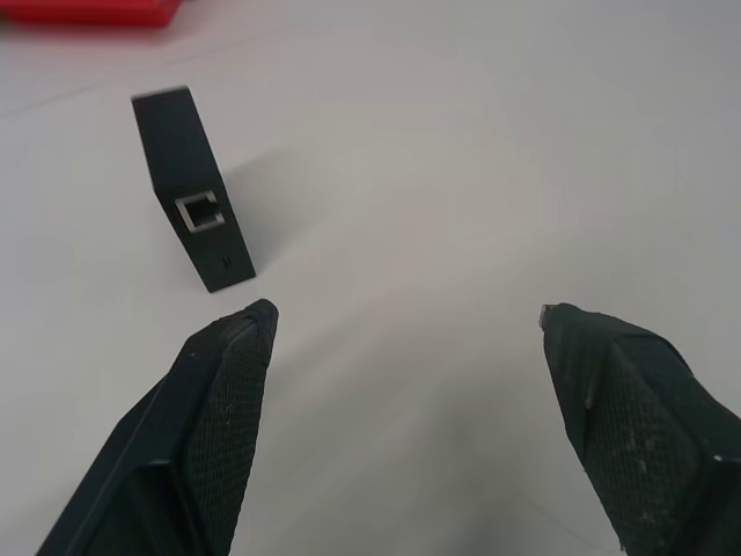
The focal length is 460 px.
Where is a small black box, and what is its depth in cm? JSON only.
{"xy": [183, 170], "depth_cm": 13.6}
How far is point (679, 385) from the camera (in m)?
0.064
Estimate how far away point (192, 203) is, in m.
0.140
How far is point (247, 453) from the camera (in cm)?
8.2
